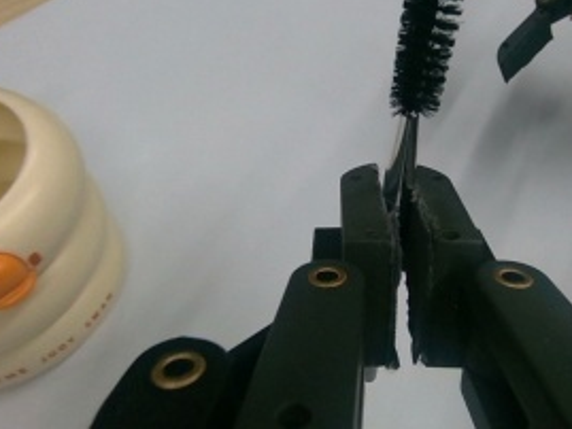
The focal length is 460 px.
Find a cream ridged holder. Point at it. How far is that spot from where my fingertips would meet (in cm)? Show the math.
Where the fingertips would meet: pixel (390, 204), depth ≈ 11.4 cm
Cream ridged holder: pixel (11, 283), depth ≈ 15.0 cm
Forward = object depth − fingertip depth = 15.0 − 11.4 = 3.6 cm
Right of the fingertips ≈ -12.1 cm
Down from the fingertips ≈ 2.8 cm
Distance = √(forward² + right² + down²) = √(3.6² + (-12.1)² + 2.8²) = 12.9 cm
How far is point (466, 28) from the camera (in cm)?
42.9
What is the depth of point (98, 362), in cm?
21.6
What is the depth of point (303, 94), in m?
0.347
